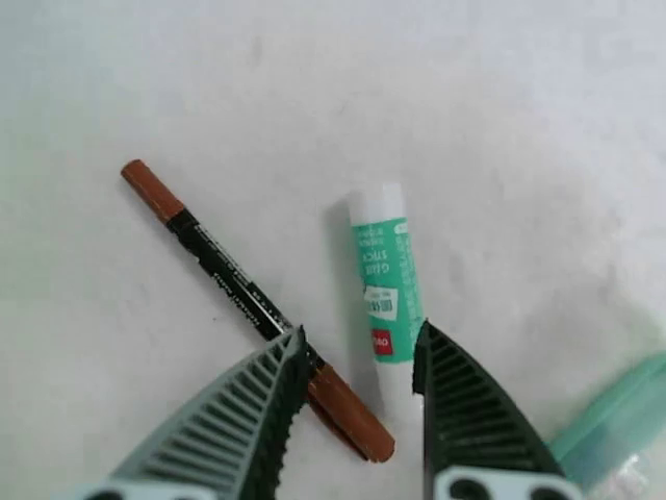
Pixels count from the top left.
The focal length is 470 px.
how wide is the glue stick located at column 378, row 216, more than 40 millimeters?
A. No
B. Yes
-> A
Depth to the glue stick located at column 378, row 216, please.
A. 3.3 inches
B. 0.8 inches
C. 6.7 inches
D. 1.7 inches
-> C
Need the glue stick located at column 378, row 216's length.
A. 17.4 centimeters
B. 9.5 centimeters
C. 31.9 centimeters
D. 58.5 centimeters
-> B
